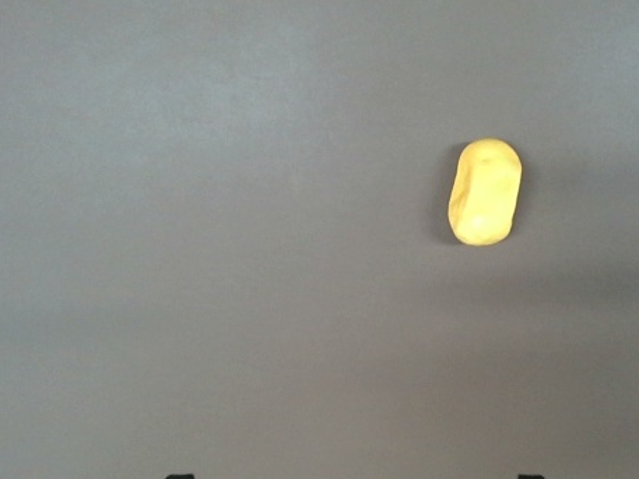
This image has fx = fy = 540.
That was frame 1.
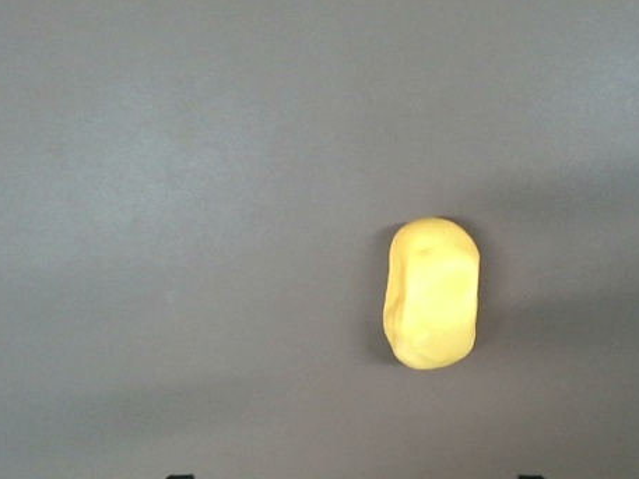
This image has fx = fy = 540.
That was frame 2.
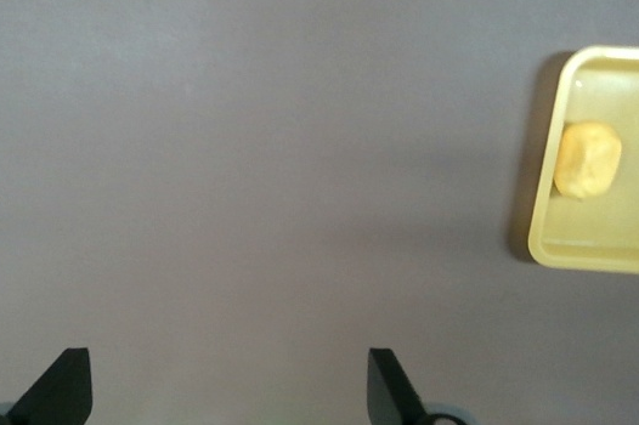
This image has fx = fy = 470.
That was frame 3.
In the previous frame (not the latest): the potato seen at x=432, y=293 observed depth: 12.0 in.
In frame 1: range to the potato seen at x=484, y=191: 17.9 in.
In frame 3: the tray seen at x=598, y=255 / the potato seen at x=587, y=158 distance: 5.5 in.
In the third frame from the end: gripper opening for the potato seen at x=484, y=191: 2.2 in.
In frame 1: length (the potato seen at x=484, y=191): 3.6 in.
